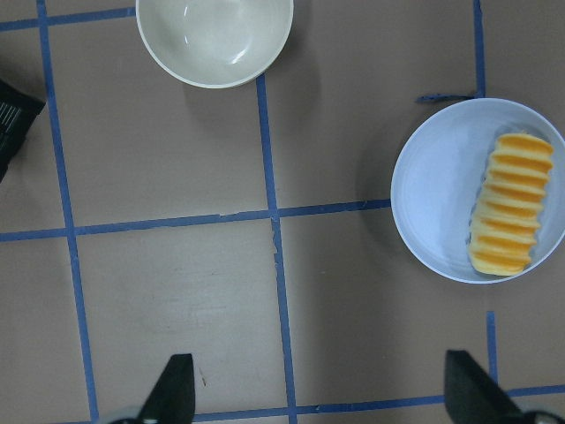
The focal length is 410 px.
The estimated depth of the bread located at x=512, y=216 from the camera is 43 centimetres.
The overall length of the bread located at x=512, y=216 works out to 15 centimetres.
